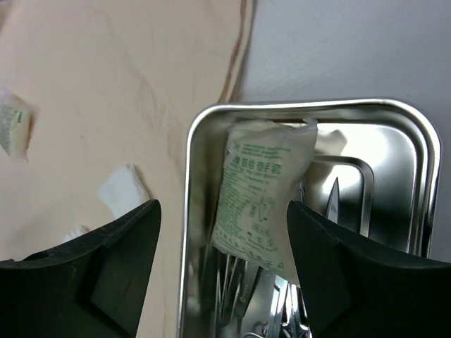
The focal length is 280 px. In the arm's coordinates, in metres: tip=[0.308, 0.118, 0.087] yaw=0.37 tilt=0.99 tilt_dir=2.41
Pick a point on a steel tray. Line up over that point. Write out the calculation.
Steel tray: pixel (187, 210)
Where the gripper would land: (252, 196)
Offset right in the picture: about -0.059 m
Offset up in the picture: about -0.016 m
Picture right, in the arm's axes = (cos(yaw), sin(yaw)) = (cos(0.37), sin(0.37)) = (0.932, 0.362)
Picture up, in the arm's axes = (-sin(yaw), cos(yaw)) = (-0.362, 0.932)
Move = offset right * picture right + offset up * picture up = -0.059 * (0.932, 0.362) + (-0.016) * (-0.362, 0.932) = (-0.049, -0.036) m
New position = tip + move = (0.308, 0.118) + (-0.049, -0.036) = (0.259, 0.082) m
Length of the move = sqrt((-0.049)^2 + (-0.036)^2) = 0.061 m
Lined up before the move (within 0.02 m)? 0.061 >= 0.02, so no
